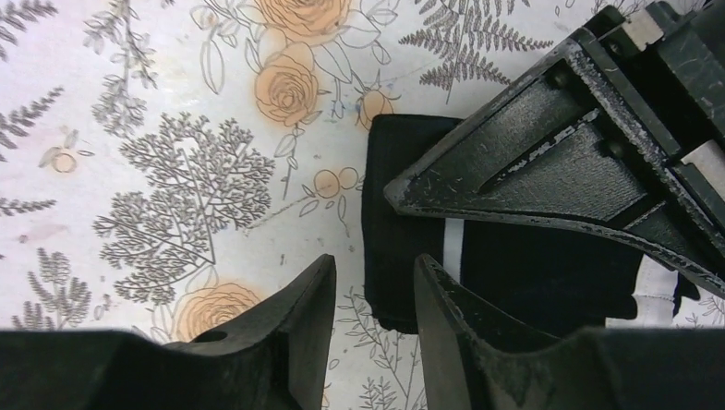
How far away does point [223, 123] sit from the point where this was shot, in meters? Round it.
Looks like 0.17 m.
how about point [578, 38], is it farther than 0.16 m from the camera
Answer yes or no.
no
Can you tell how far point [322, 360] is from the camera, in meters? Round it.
Depth: 0.12 m.
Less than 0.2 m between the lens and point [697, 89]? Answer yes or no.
yes
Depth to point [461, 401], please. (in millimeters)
67 mm or so.
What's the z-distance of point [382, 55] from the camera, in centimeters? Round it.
18 cm or so.
